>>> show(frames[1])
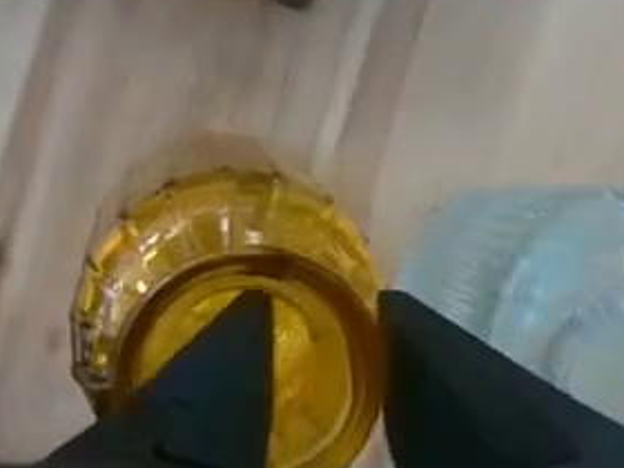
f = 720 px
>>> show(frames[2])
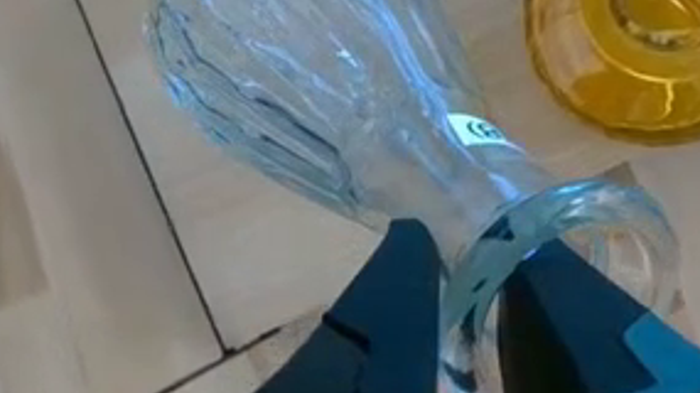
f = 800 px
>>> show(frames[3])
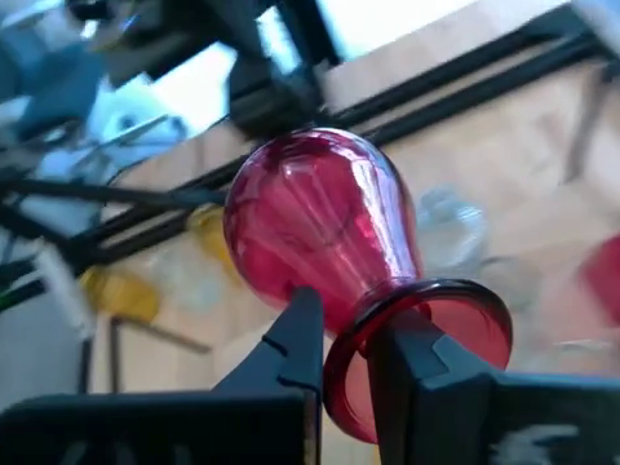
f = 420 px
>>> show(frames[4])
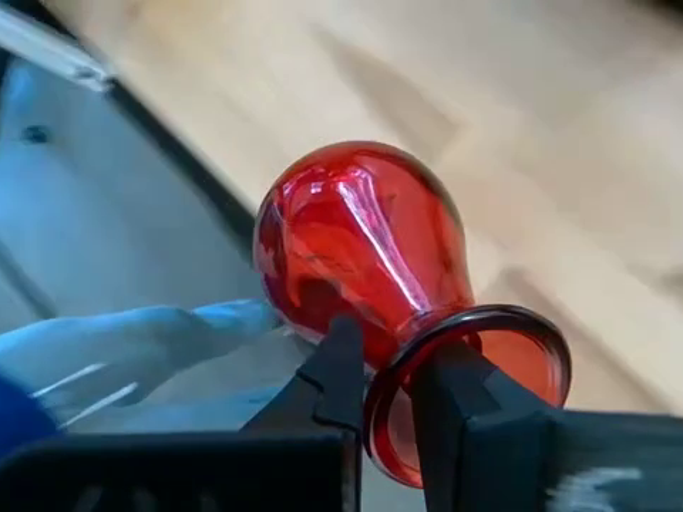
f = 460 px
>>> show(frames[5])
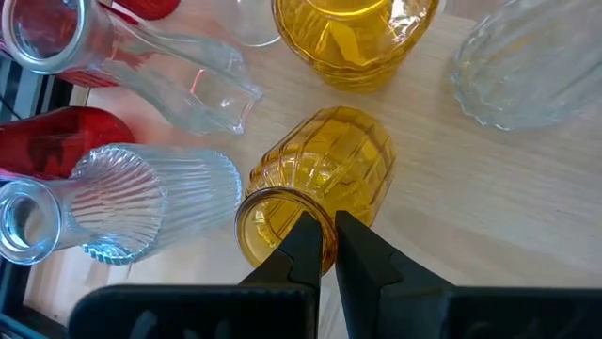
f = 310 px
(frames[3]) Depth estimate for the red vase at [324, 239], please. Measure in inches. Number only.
4.5
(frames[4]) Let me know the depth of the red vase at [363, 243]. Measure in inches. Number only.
4.6
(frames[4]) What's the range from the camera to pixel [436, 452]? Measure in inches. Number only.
3.1
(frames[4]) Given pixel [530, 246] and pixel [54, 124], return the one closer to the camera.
pixel [530, 246]
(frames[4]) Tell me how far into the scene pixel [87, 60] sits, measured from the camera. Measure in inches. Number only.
14.0
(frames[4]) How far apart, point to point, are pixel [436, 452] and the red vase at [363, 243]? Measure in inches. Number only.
2.1
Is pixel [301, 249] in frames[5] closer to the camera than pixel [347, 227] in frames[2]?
yep
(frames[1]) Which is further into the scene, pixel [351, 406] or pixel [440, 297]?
pixel [440, 297]
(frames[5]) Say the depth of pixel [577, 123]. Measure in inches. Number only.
7.0
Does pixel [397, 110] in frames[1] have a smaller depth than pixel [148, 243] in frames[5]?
nope
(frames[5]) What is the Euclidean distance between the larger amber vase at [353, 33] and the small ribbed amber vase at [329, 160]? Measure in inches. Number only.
1.9
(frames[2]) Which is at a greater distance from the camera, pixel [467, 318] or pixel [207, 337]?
pixel [207, 337]
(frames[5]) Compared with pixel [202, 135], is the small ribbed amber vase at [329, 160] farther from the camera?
nope
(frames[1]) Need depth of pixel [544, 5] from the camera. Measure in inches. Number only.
7.9
